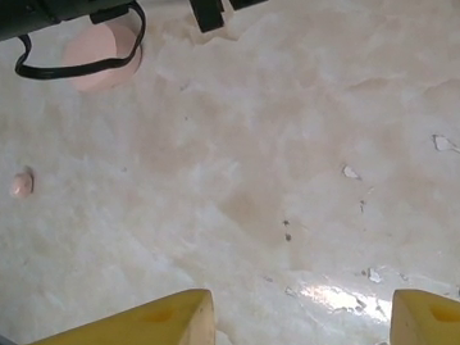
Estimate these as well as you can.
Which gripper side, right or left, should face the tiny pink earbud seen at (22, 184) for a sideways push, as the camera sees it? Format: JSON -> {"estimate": "left"}
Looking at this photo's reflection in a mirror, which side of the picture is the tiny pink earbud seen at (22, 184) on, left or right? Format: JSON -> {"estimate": "right"}
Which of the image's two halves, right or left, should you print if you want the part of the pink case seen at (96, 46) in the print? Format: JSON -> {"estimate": "left"}
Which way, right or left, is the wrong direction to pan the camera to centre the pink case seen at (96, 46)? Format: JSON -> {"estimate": "right"}
